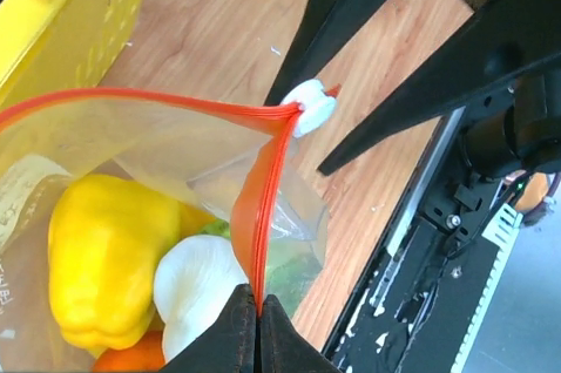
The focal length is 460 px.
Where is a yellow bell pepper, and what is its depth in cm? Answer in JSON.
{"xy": [113, 226], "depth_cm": 21.8}
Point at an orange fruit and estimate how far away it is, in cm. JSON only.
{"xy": [141, 358], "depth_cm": 24.1}
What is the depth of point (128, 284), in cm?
22.1
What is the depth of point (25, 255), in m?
0.22
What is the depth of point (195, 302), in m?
0.20
